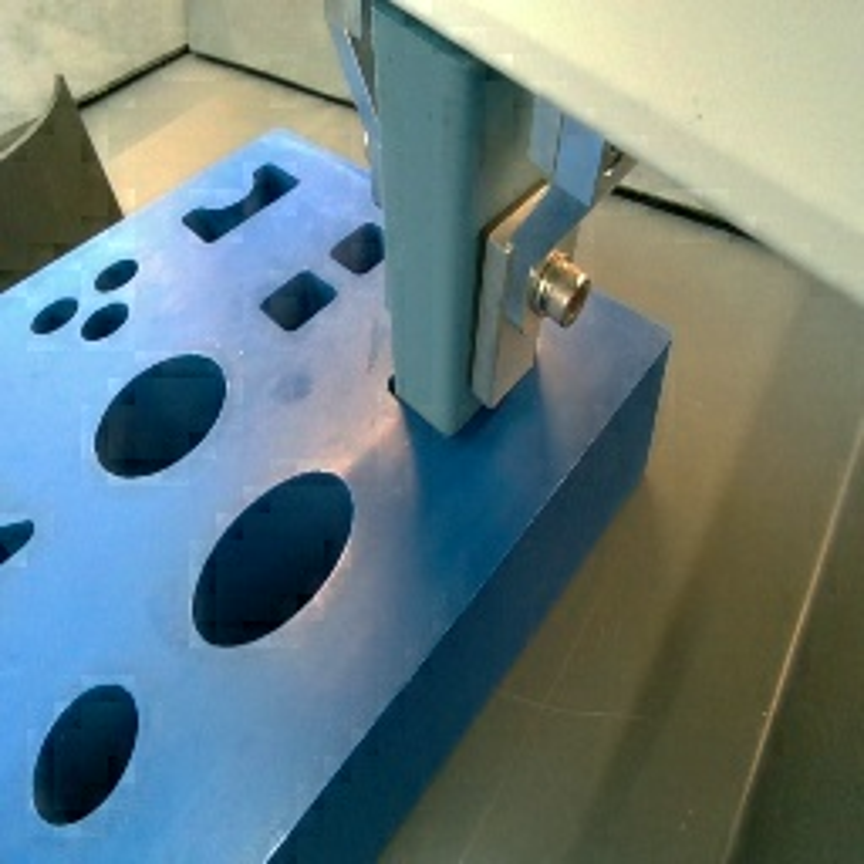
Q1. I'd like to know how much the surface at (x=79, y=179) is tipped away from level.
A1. 88°

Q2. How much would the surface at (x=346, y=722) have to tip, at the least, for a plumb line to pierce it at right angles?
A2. 1°

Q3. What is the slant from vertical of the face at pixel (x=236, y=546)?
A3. 2°

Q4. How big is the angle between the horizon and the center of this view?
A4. 45°

